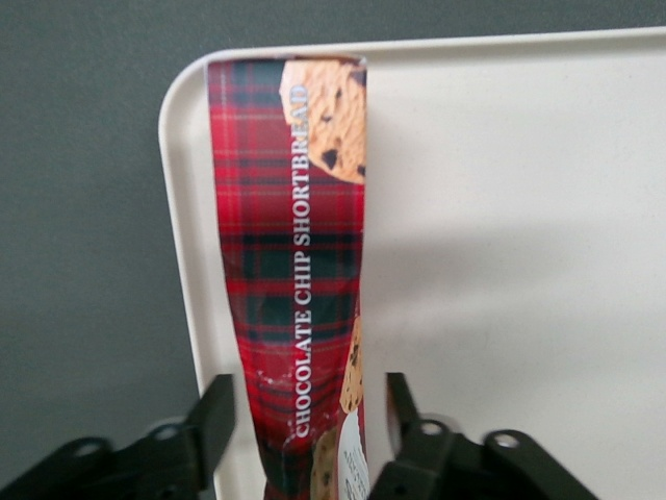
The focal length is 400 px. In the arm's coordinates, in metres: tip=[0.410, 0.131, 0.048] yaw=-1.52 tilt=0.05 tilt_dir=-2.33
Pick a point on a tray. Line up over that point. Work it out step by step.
Tray: pixel (514, 263)
Spot straight below the gripper: (306, 384)
Offset right in the image ~ 0.101 m
Offset up in the image ~ 0.040 m
Image right, in the arm's axes = (cos(yaw), sin(yaw)) = (cos(-1.52), sin(-1.52)) = (0.051, -0.999)
Image up, in the arm's axes = (-sin(yaw), cos(yaw)) = (0.999, 0.051)
Move = offset right * image right + offset up * image up = 0.101 * (0.051, -0.999) + 0.040 * (0.999, 0.051) = (0.045, -0.099) m
Goal = tip + move = (0.410, 0.131) + (0.045, -0.099) = (0.455, 0.032) m
Length of the move = sqrt(0.045**2 + (-0.099)**2) = 0.109 m
Lined up to begin with (within 0.02 m)? 0.109 >= 0.02, so no
